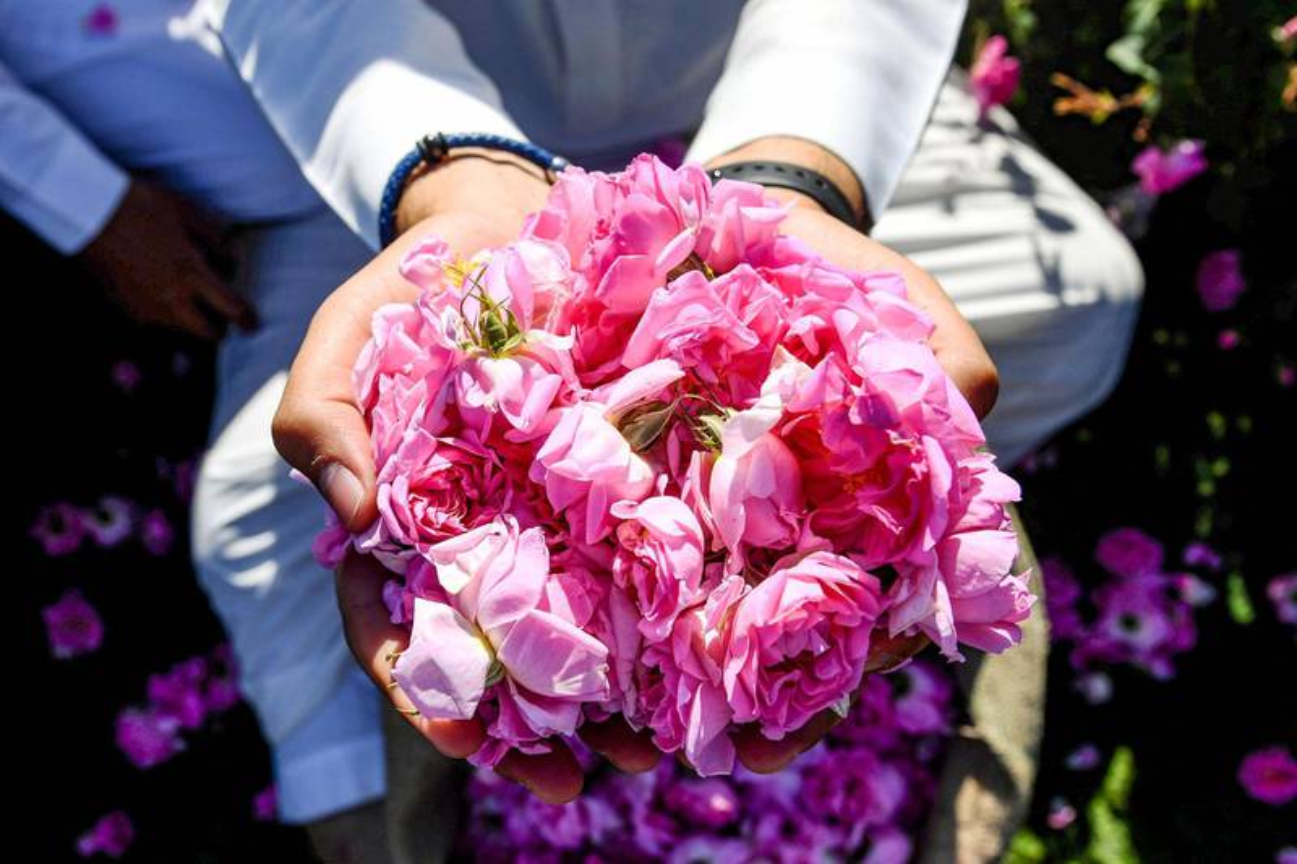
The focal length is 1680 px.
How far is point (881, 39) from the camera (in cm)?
70.1
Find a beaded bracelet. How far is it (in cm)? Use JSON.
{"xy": [438, 154], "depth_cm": 66.2}
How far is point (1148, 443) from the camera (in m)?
0.991
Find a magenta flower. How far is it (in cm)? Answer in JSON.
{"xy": [500, 639], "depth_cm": 49.0}
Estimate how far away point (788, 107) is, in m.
0.678
